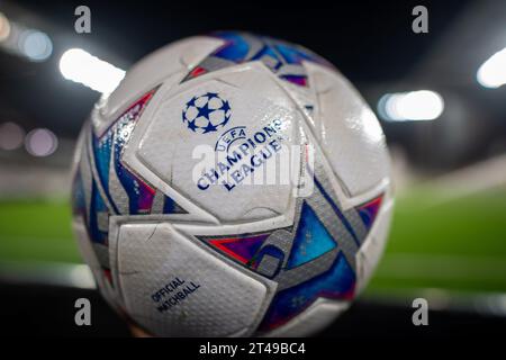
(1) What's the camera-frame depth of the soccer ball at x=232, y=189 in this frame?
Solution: 45.7 centimetres
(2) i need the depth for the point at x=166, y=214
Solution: 46.2 centimetres
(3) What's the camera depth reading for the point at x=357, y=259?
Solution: 50.3 centimetres
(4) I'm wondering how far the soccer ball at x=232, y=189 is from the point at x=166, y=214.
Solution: 4.7 centimetres
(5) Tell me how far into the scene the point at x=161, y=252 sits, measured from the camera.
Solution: 46.5 centimetres
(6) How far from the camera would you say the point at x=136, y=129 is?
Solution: 47.7 centimetres
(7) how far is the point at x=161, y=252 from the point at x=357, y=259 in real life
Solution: 14.4 centimetres
